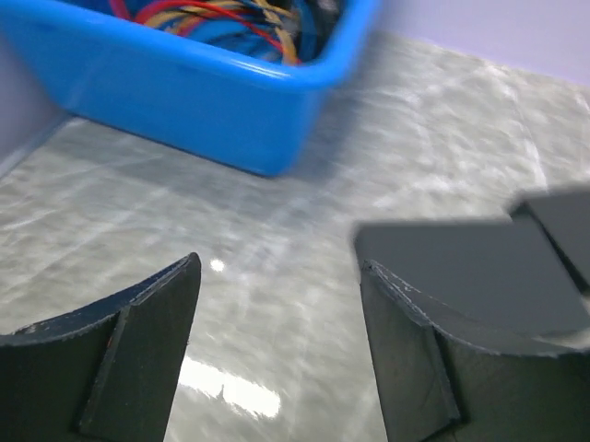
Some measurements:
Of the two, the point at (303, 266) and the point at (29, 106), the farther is the point at (29, 106).
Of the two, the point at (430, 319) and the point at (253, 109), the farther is the point at (253, 109).
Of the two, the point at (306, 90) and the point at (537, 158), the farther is the point at (537, 158).
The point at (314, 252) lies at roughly 29 cm from the camera.
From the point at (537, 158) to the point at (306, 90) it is 31 cm.
